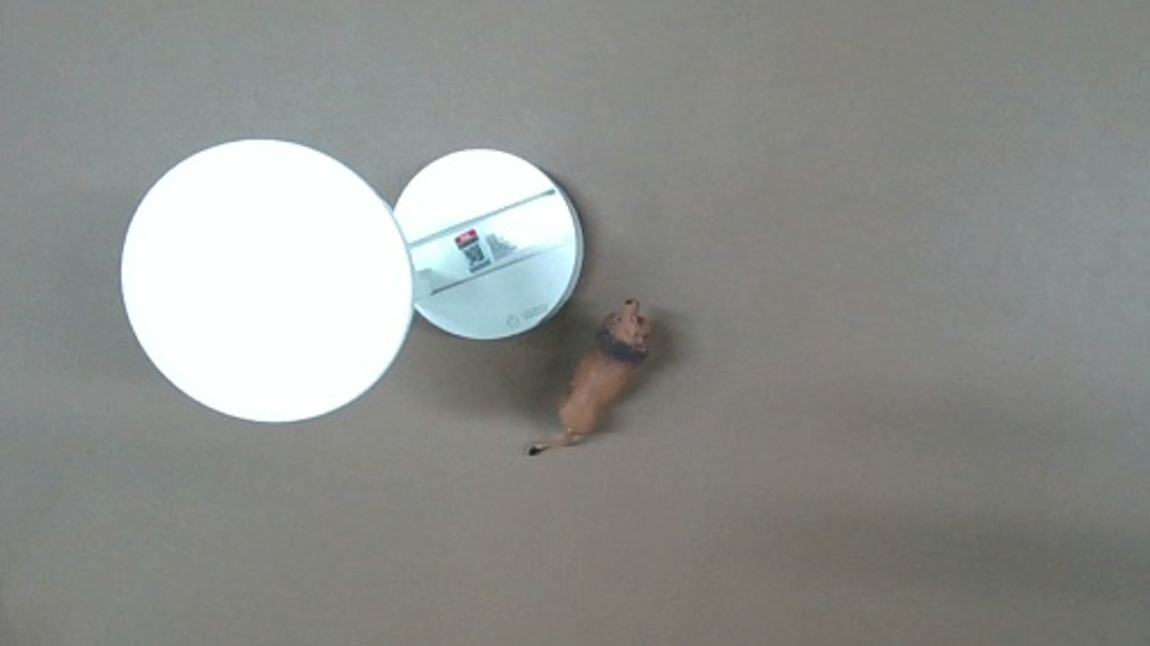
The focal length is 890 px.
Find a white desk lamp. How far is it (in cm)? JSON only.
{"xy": [278, 280], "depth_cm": 37.0}
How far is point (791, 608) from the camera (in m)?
0.621
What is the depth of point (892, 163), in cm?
58.0
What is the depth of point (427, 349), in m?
0.598
